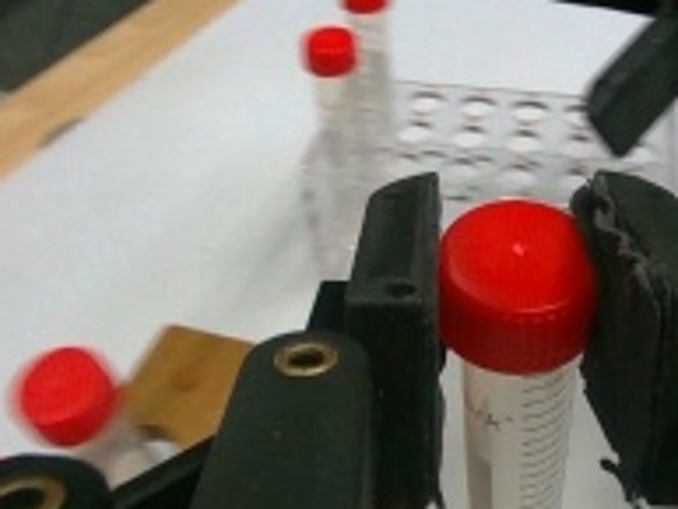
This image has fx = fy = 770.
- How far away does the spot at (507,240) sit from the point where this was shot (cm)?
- Around 8.9 centimeters.
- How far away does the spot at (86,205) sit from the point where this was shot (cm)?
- Around 43.8 centimeters.
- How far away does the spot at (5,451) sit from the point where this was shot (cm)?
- Around 33.2 centimeters.
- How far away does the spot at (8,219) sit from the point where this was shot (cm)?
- Around 43.7 centimeters.
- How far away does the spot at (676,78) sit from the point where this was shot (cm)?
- Around 21.0 centimeters.
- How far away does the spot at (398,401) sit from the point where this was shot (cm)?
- Around 7.6 centimeters.
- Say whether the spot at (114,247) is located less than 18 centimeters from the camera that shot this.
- No.
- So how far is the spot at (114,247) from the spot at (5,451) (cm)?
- Around 11.7 centimeters.
